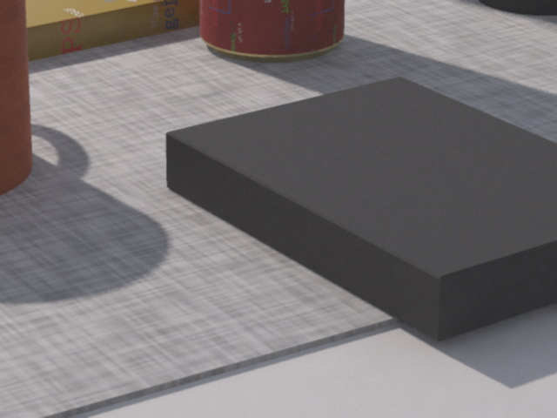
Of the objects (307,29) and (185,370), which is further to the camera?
(307,29)

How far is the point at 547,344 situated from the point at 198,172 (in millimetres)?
160

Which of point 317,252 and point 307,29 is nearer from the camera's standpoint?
point 317,252

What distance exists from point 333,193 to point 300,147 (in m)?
0.05

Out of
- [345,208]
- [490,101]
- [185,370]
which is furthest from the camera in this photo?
[490,101]

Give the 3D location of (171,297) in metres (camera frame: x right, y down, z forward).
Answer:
(-0.036, 0.030, 0.692)

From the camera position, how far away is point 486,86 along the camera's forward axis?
89.1 cm

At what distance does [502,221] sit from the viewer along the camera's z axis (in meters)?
0.69

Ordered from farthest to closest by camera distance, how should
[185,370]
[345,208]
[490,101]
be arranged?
[490,101] → [345,208] → [185,370]

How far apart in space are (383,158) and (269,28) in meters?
0.18

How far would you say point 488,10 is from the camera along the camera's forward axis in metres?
0.99

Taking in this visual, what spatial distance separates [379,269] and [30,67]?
28.7 centimetres

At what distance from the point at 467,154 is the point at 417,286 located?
102 mm

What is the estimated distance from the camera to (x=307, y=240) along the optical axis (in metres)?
0.71

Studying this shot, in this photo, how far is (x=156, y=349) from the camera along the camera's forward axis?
2.153ft

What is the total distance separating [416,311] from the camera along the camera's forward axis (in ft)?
2.19

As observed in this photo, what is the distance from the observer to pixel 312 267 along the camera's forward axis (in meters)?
0.71

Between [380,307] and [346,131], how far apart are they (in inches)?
4.31

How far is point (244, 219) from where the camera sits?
740mm

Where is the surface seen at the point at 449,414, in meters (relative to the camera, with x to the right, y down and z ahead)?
(0.052, 0.062, 0.622)

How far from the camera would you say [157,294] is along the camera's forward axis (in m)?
0.69

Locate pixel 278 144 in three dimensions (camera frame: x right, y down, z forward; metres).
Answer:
(0.000, -0.024, 0.760)
